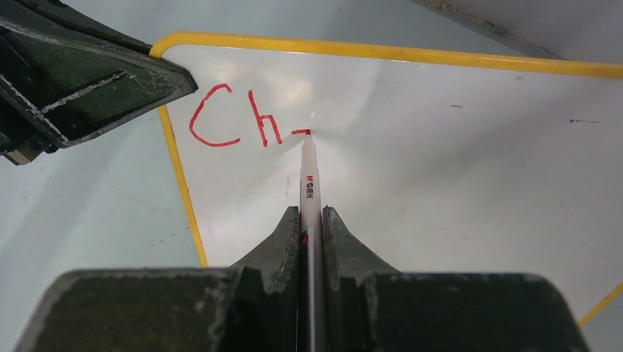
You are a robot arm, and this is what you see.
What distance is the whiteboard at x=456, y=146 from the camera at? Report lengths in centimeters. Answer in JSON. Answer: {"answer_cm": 19.8}
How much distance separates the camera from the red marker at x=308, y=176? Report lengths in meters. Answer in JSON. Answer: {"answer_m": 0.170}
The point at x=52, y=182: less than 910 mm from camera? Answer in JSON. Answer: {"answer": true}
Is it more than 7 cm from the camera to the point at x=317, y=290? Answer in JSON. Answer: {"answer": true}
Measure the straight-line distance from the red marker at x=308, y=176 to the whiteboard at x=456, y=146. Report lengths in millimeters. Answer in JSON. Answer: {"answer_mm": 99}
